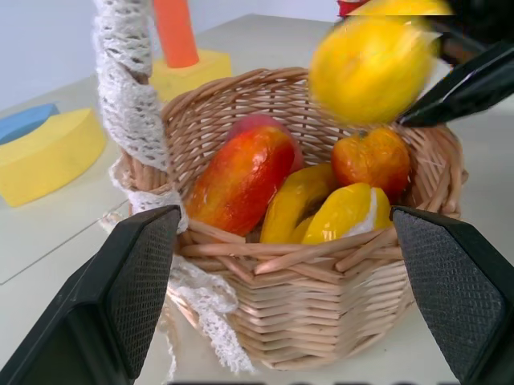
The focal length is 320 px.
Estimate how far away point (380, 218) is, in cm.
19.2
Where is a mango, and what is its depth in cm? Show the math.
Position in the image: (242, 179)
Opposite edges: (214, 156), (273, 196)
Size in the image = sqrt((273 - 214)^2 + (196 - 156)^2) = 71 px
Real size: about 5.0 cm
Depth = focal length * real size / size in the image = 320 * 5.0 / 71 = 22.5 cm
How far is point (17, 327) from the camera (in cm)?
22.3
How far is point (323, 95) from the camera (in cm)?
14.7
